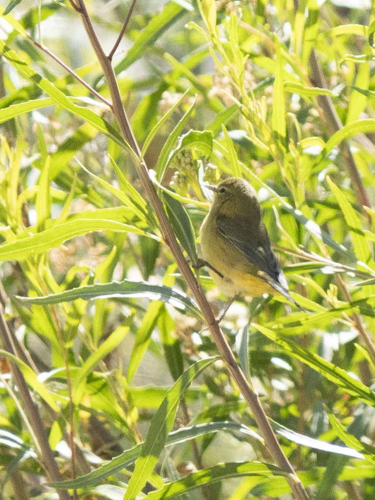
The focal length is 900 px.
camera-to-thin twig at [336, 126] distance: 56.0 cm
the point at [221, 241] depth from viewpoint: 62.1 cm
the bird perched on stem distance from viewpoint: 60.9 cm
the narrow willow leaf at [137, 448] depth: 46.5 cm
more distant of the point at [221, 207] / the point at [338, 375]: the point at [221, 207]
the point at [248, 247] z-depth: 59.5 cm
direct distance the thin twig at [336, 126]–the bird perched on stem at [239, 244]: 10.5 cm
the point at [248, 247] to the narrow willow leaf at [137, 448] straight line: 18.0 cm
